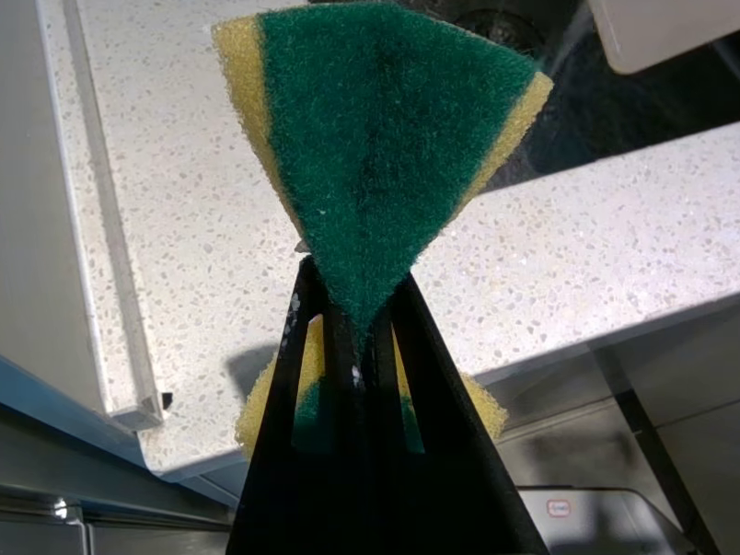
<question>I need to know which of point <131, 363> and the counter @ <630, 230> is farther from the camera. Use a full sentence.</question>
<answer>Measured from the camera, the farther of point <131, 363> and the counter @ <630, 230> is the counter @ <630, 230>.</answer>
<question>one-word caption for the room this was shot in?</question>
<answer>Kitchen</answer>
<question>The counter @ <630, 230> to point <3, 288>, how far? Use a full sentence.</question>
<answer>From the counter @ <630, 230> to point <3, 288> it is 32.4cm.</answer>
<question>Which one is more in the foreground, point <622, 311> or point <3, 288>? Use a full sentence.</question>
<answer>Of point <622, 311> and point <3, 288>, the shallower in depth is point <3, 288>.</answer>
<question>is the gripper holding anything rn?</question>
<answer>Yes, it's pinching a green and yellow sponge.</answer>
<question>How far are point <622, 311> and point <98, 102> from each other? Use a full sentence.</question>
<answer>In the real scene, point <622, 311> and point <98, 102> are separated by 33.8cm, point to point.</answer>
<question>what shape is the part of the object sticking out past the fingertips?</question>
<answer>It fans out like a wedge, narrow at the fingertips and wide at the far end.</answer>
